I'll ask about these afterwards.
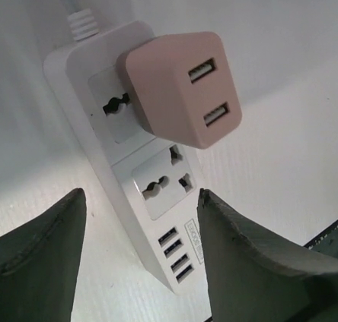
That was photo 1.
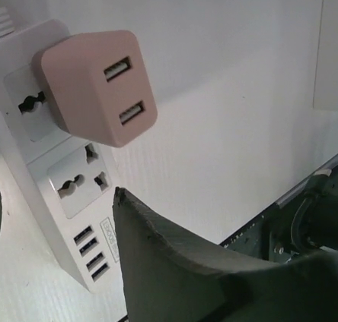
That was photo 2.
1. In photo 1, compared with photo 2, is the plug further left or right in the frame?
Right
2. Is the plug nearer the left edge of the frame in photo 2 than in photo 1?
Yes
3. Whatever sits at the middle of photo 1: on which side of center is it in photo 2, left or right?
Left
